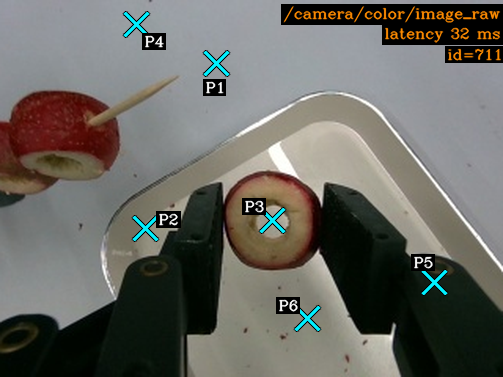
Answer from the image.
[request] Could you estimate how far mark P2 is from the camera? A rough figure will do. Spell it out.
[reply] eighteen centimetres
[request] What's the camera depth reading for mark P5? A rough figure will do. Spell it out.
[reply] six centimetres
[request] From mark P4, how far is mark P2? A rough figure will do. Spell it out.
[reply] thirteen centimetres
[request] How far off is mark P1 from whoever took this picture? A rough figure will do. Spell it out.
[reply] twenty centimetres
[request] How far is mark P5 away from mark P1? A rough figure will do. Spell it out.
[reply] seventeen centimetres
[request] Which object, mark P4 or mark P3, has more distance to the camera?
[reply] mark P4
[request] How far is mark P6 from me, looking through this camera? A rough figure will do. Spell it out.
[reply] sixteen centimetres
